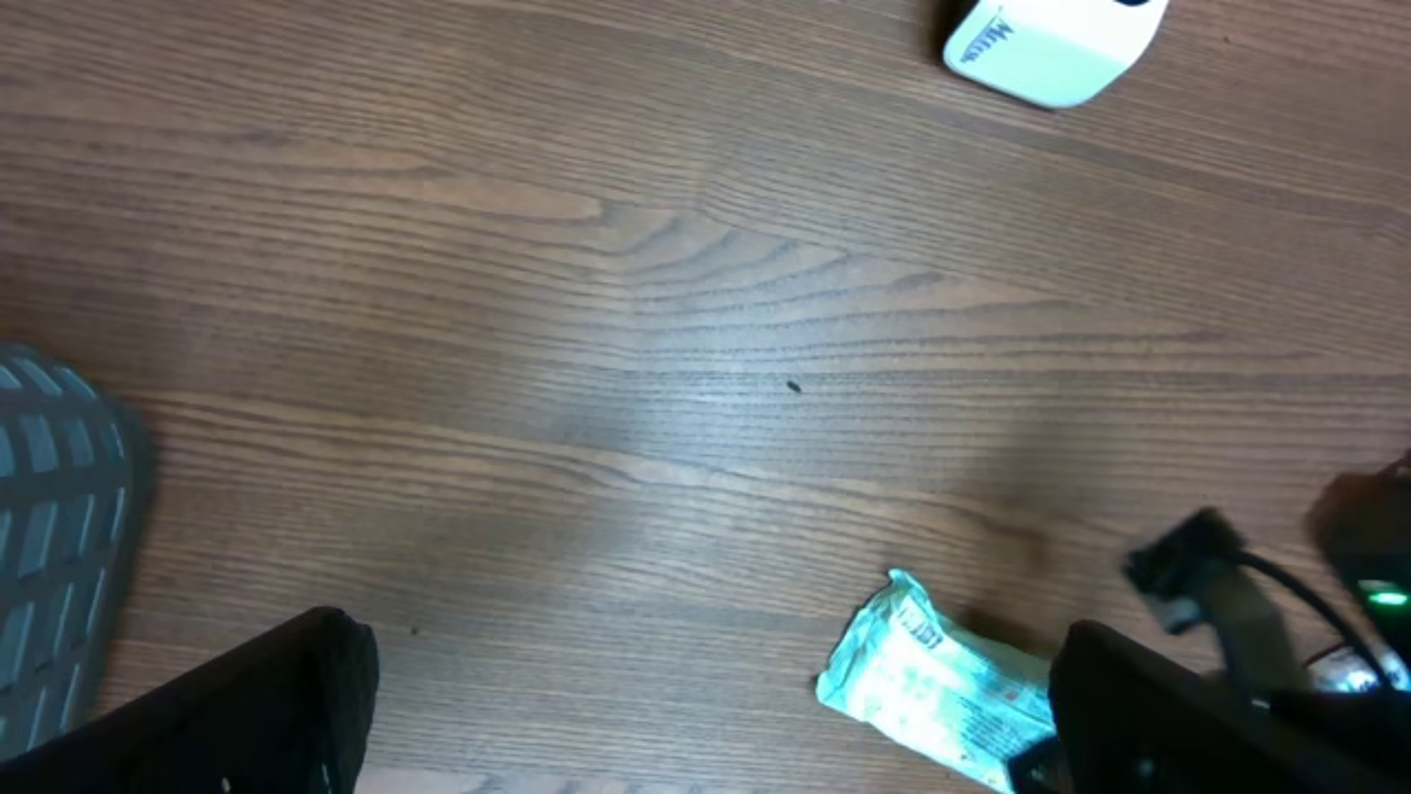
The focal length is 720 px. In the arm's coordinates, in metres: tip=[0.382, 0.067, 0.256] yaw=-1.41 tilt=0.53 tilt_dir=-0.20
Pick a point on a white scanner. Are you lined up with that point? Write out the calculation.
White scanner: pixel (1046, 51)
Going straight down, the gripper lands at: (598, 486)
Offset right in the picture ≈ 0.216 m
Offset up in the picture ≈ 0.220 m
Picture right, in the arm's axes = (cos(yaw), sin(yaw)) = (cos(-1.41), sin(-1.41)) = (0.160, -0.987)
Picture up, in the arm's axes = (-sin(yaw), cos(yaw)) = (0.987, 0.160)
Move = offset right × picture right + offset up × picture up = 0.216 × (0.160, -0.987) + 0.220 × (0.987, 0.160) = (0.252, -0.178) m
Target = tip + move = (0.382, 0.067) + (0.252, -0.178) = (0.634, -0.111) m
Length of the move = √(0.252² + (-0.178)²) = 0.309 m
Lined up (within 0.02 m)? 0.309 ≥ 0.02, so no
